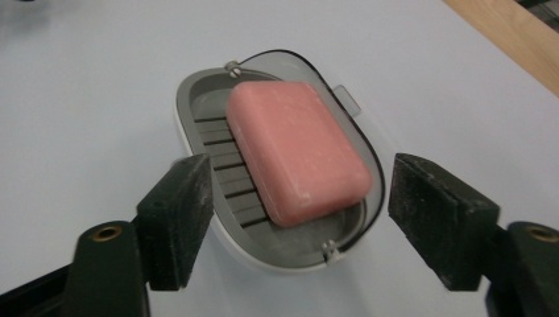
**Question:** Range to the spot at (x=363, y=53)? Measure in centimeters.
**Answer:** 24.2 cm.

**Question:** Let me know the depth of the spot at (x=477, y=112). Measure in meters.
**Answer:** 0.207 m.

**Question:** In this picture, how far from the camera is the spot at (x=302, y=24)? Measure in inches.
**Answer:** 10.5 in.

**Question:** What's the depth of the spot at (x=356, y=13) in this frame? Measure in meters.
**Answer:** 0.266 m.

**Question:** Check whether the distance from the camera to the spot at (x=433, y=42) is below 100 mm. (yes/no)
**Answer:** No.

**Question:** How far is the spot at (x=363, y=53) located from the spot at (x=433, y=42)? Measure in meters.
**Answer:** 0.060 m.

